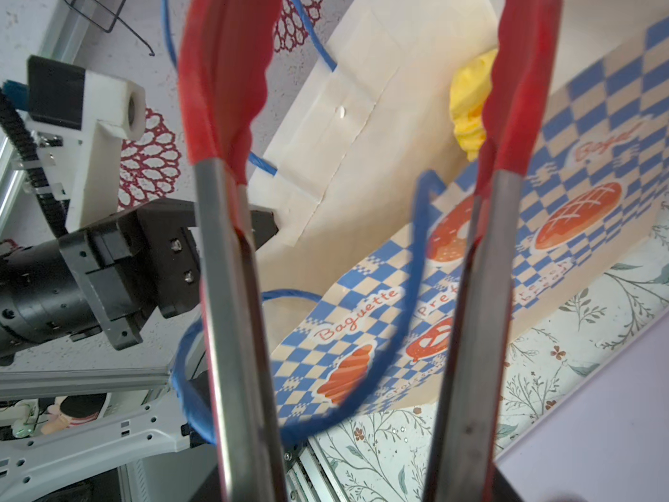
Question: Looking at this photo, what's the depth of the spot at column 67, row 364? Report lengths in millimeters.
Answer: The spot at column 67, row 364 sits about 667 mm away.

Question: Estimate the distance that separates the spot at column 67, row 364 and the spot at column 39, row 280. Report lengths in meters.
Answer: Just about 0.624 m.

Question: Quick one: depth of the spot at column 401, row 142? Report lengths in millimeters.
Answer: Approximately 244 mm.

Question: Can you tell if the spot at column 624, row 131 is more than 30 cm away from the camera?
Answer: No

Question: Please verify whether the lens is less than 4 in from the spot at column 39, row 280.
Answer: No

